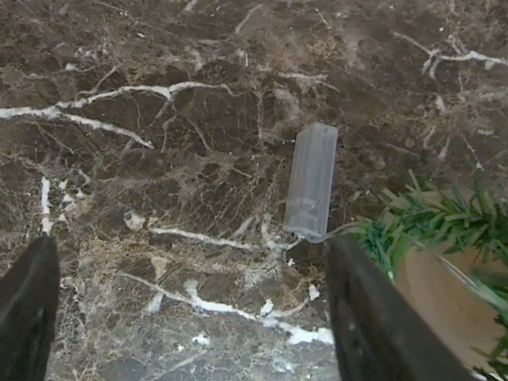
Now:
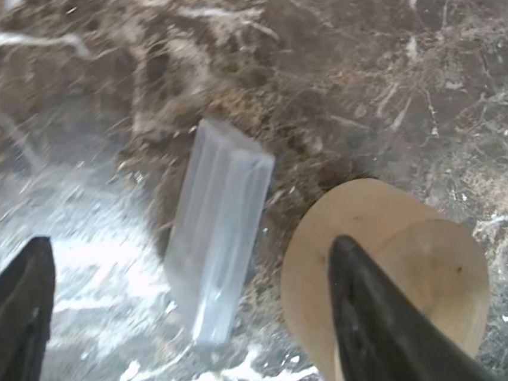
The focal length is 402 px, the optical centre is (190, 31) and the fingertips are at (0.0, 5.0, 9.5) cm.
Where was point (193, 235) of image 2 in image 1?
[297, 187]
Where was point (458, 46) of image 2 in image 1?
[479, 105]
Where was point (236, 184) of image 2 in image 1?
[317, 142]
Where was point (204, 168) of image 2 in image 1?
[301, 144]
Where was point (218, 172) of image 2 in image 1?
[307, 140]
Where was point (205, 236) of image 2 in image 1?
[302, 179]
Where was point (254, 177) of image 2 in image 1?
[327, 138]
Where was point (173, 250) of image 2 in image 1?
[287, 217]
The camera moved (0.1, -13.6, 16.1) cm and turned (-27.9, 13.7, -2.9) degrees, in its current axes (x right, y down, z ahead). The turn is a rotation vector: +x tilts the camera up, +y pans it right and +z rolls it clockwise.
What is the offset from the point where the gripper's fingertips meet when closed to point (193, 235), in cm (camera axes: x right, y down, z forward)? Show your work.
In image 1: (297, 187)
Lens distortion: small
Without the rotation = (297, 187) rotated by (27.9, -13.7, 2.9) degrees = (191, -16)
Disparity in y = -16 − 235 = -251 px
Pixels from centre = -16 − 31 = -47 px
Depth = (focal length × move down − pixels from centre × move ahead) ÷ disparity = (402 × (-13.6) − (-47) × 16.1) ÷ (-251) = (-5467.2 − (-756.7)) ÷ (-251) = -4710.5 ÷ (-251) = 18.8 cm
Right of the camera ≈ 0.2 cm
Down from the camera ≈ 9.0 cm
From the fingertips = (right, down, depth) − fingertips = (0.2, 9.0, 18.8) − (0.0, 5.0, 9.5) = (0.2, 4.0, 9.3) cm
Between the fingers? no
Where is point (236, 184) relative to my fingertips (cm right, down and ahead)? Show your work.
In image 1: (317, 142)
Lens distortion: small
Without the rotation = (317, 142) rotated by (27.9, -13.7, 2.9) degrees = (214, -56)
Disparity in y = -56 − 184 = -240 px
Pixels from centre = -56 − 31 = -87 px
Depth = (focal length × move down − pixels from centre × move ahead) ÷ disparity = (402 × (-13.6) − (-87) × 16.1) ÷ (-240) = (-5467.2 − (-1400.7)) ÷ (-240) = -4066.5 ÷ (-240) = 16.9 cm
Right of the camera ≈ 2.0 cm
Down from the camera ≈ 6.1 cm
From the fingertips = (right, down, depth) − fingertips = (2.0, 6.1, 16.9) − (0.0, 5.0, 9.5) = (2.0, 1.1, 7.4) cm
Between the fingers? no
